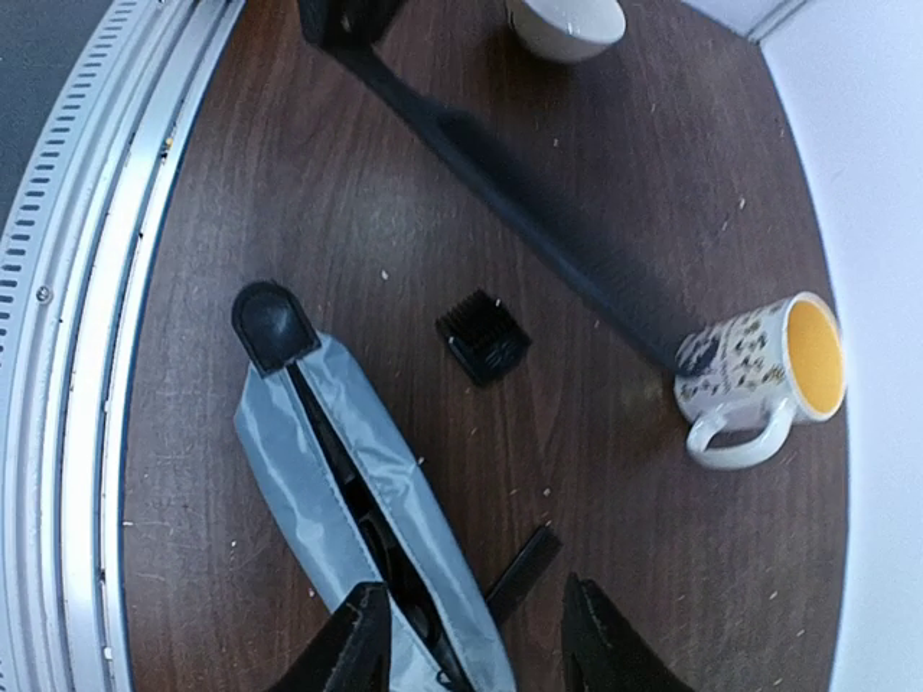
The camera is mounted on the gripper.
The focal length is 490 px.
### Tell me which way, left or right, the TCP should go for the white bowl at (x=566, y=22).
right

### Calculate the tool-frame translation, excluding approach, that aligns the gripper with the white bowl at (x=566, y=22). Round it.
8 centimeters right; 20 centimeters up

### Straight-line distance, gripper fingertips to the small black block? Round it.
~23 centimeters

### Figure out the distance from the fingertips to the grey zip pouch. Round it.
~12 centimeters

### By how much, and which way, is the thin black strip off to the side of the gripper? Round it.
3 centimeters right

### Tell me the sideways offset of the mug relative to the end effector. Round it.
19 centimeters right

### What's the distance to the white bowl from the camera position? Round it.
~35 centimeters

